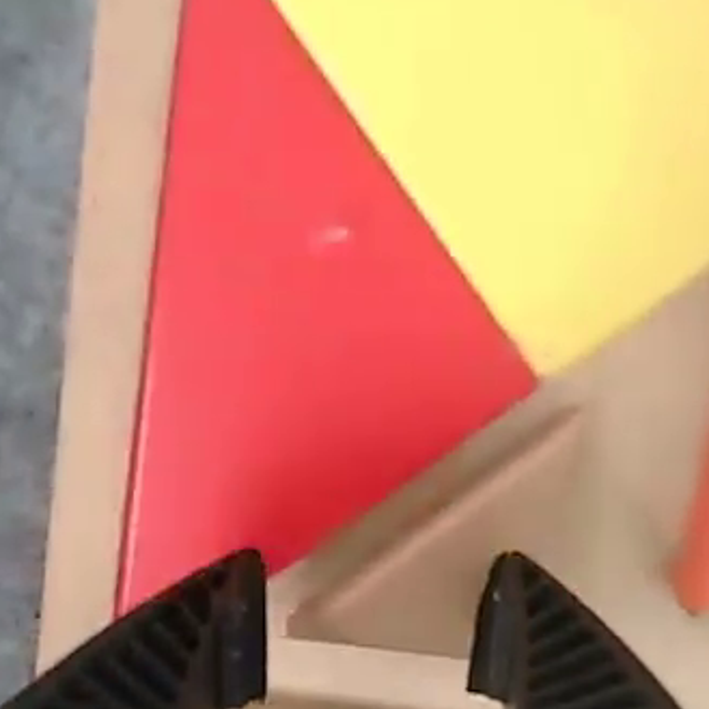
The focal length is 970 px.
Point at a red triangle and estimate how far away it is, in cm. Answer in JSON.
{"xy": [294, 343], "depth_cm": 12.0}
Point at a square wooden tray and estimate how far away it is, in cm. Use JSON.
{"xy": [108, 302], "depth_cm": 12.0}
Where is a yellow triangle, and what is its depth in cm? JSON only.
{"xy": [593, 106], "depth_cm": 11.6}
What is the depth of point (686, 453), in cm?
13.1
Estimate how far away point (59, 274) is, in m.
0.129
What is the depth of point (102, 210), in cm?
11.8
